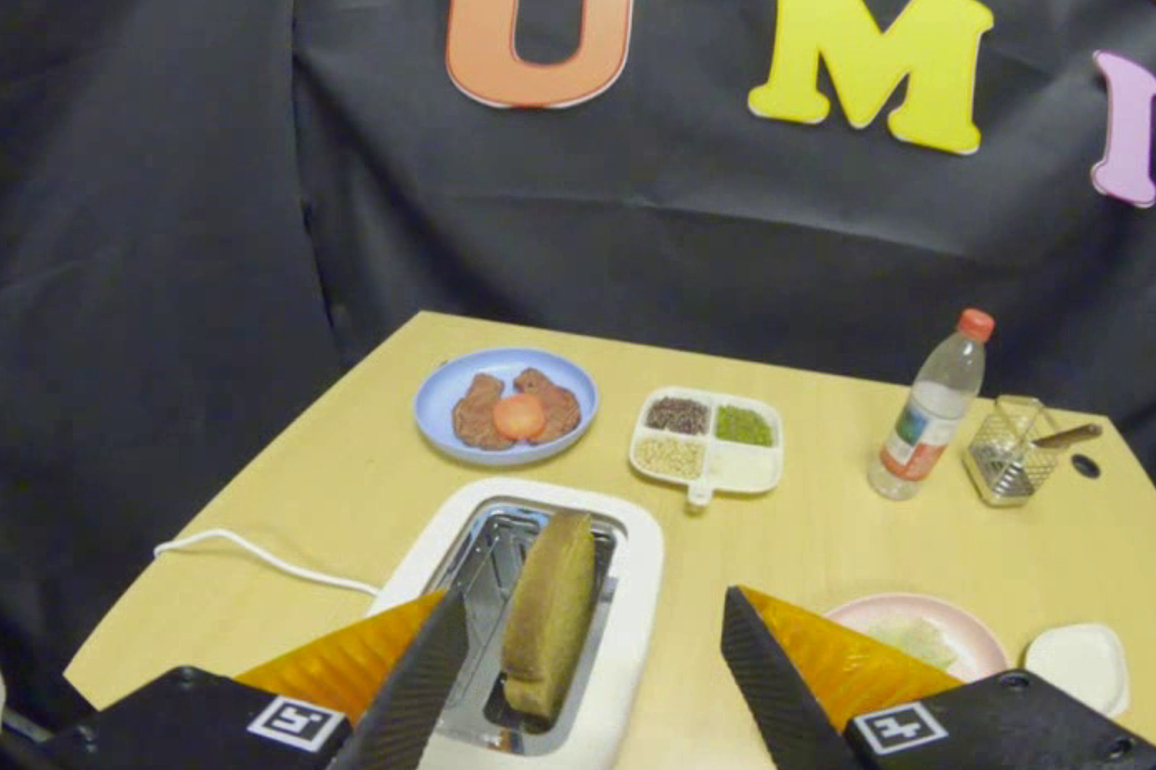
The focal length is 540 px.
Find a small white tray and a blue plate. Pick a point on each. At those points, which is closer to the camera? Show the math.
Small white tray: pixel (740, 467), depth ≈ 52.2 cm
Blue plate: pixel (505, 364), depth ≈ 65.5 cm
Compare the depths: 52.2 < 65.5
Closer to the camera: small white tray
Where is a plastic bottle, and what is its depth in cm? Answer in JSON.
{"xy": [946, 384], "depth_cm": 42.6}
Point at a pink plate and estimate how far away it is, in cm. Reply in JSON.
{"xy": [982, 657], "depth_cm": 28.8}
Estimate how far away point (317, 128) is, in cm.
69.9
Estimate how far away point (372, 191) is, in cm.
76.7
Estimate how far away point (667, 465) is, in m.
0.52
